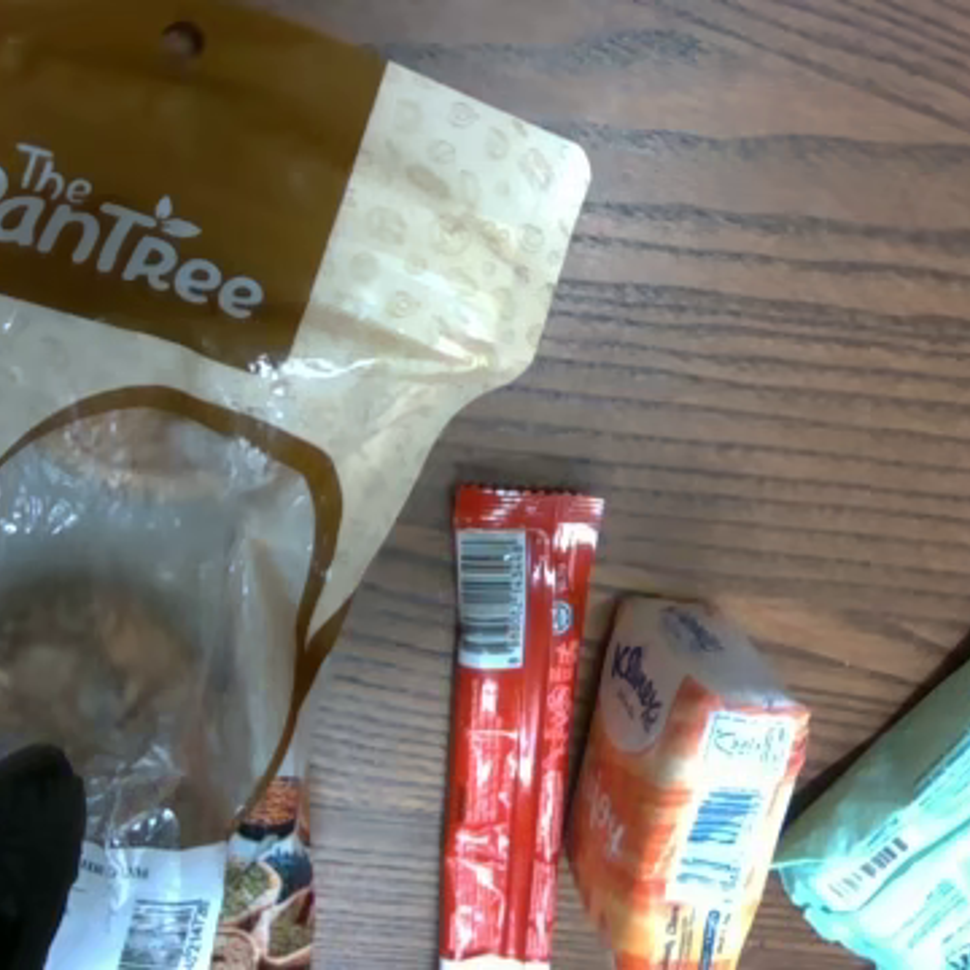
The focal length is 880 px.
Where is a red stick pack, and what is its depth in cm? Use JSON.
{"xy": [521, 529], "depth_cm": 19.6}
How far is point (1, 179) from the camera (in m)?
0.144
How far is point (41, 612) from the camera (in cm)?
16.8
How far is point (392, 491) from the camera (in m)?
0.189
